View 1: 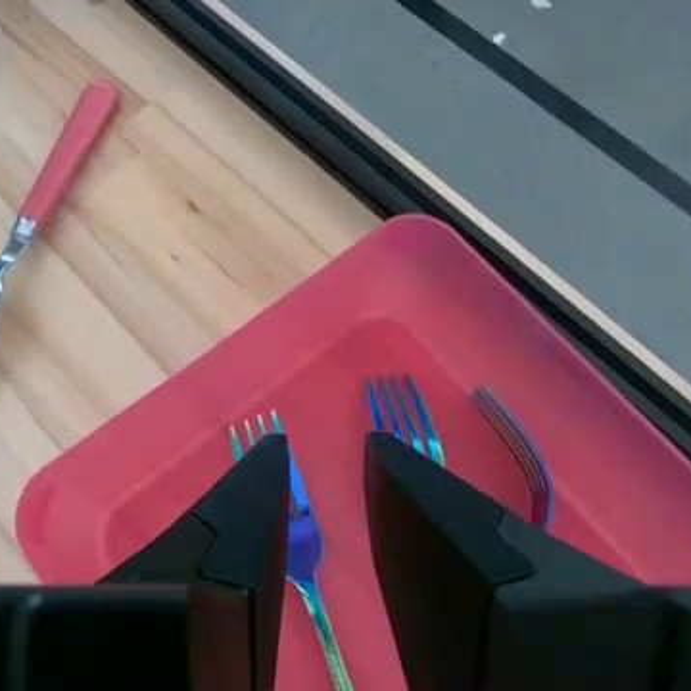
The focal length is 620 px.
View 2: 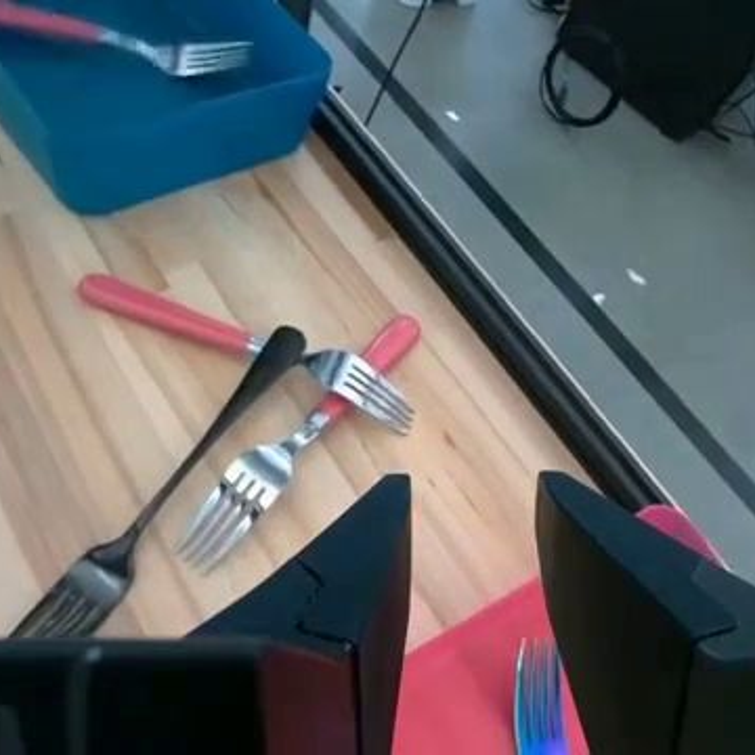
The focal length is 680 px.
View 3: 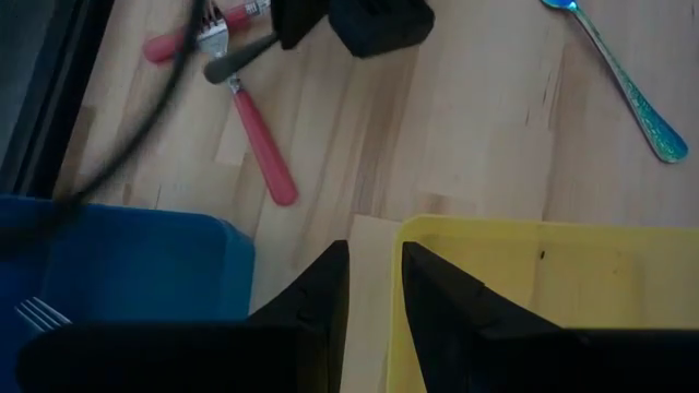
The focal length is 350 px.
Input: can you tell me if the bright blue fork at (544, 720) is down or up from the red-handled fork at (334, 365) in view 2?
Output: down
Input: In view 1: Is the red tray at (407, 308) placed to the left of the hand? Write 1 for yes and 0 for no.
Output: 0
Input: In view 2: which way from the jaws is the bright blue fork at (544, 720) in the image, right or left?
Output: right
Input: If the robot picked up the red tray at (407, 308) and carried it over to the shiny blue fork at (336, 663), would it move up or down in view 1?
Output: down
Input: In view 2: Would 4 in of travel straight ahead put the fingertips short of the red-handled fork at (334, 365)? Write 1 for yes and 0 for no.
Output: 1
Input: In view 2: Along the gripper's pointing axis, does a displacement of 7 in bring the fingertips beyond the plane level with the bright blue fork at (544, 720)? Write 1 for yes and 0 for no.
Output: 1
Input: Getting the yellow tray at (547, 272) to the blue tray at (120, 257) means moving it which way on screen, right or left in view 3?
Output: left
